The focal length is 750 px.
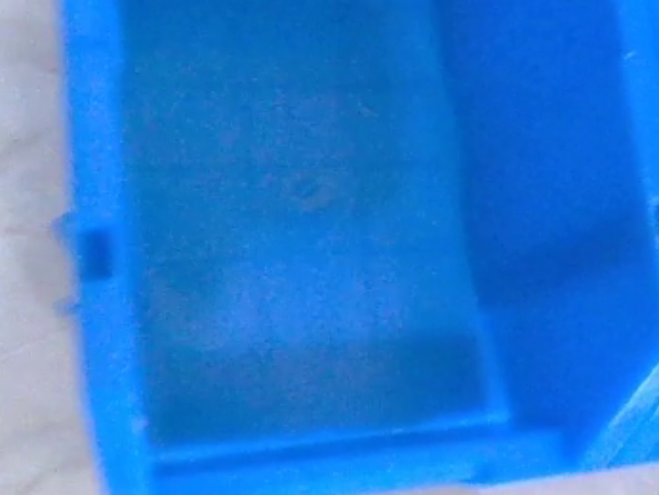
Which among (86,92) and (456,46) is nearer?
(86,92)

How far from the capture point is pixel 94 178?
0.167m

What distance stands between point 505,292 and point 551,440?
0.066m

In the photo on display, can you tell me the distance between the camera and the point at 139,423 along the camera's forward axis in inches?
6.29

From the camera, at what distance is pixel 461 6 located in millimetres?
304

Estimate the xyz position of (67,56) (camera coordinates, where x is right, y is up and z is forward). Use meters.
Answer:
(-0.059, 0.043, 0.174)

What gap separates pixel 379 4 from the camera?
12.41 inches

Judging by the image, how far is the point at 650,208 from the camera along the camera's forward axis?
7.83 inches

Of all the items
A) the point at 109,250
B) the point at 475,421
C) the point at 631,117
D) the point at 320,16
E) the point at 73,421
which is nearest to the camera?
the point at 109,250

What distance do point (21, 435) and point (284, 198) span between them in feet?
0.414

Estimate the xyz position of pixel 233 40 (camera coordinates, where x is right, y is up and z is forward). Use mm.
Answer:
(-37, 79, 298)

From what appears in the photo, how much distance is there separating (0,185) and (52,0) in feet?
0.244

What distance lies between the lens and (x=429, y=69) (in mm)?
315

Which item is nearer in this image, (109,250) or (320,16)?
(109,250)

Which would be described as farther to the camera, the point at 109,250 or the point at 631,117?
the point at 631,117

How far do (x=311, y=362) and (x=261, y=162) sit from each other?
78mm

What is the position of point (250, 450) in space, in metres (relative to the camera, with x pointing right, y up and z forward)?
(-0.028, -0.072, 0.261)

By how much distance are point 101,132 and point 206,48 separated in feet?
0.440

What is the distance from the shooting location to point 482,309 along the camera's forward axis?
0.963 ft

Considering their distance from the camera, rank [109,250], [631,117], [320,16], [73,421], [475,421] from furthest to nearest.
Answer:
[320,16], [475,421], [73,421], [631,117], [109,250]

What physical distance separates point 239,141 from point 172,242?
4.7 cm

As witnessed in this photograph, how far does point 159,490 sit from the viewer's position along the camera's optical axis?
0.202 meters

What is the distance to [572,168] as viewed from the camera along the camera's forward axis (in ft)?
0.774
